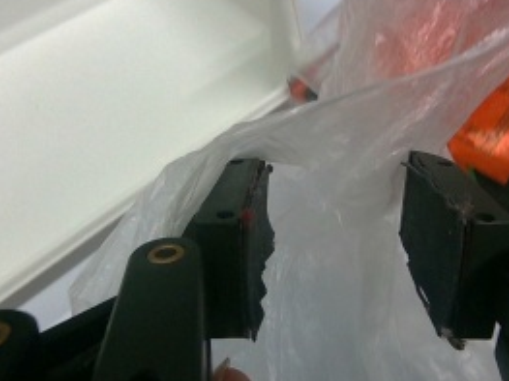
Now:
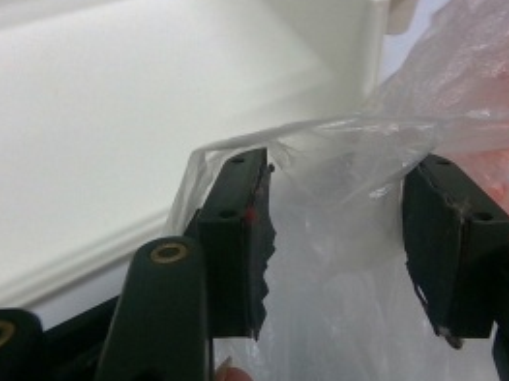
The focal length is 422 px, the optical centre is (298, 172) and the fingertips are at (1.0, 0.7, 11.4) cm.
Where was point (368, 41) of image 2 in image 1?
out of view
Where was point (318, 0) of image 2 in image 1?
out of view
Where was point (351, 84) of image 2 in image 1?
[280, 37]
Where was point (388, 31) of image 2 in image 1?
out of view
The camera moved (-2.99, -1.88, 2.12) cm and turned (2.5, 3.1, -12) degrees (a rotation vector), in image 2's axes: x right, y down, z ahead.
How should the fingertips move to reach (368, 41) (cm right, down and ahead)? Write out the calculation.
Same point in image 1: out of view, so can't triangulate
Depth by eye ~ 16.6 cm
Right of the camera = (x - centre x) * depth / focal length = (368 - 298) * 16.6 / 422 = 2.8 cm
Down from the camera = (y - centre y) * depth / focal length = (41 - 172) * 16.6 / 422 = -5.2 cm
Offset = (right, down, depth) - fingertips = (2.8, -5.2, 16.6) - (1.0, 0.7, 11.4) = (1.8, -5.9, 5.2) cm
Between the fingers? no
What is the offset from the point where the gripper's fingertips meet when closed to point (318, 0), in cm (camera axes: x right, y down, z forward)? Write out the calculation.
Same point in image 1: out of view, so can't triangulate
Depth by eye ~ 23.0 cm
Right of the camera = (x - centre x) * depth / focal length = (318 - 298) * 23.0 / 422 = 1.1 cm
Down from the camera = (y - centre y) * depth / focal length = (0 - 172) * 23.0 / 422 = -9.4 cm
Offset = (right, down, depth) - fingertips = (1.1, -9.4, 23.0) - (1.0, 0.7, 11.4) = (0.1, -10.1, 11.6) cm
Between the fingers? no
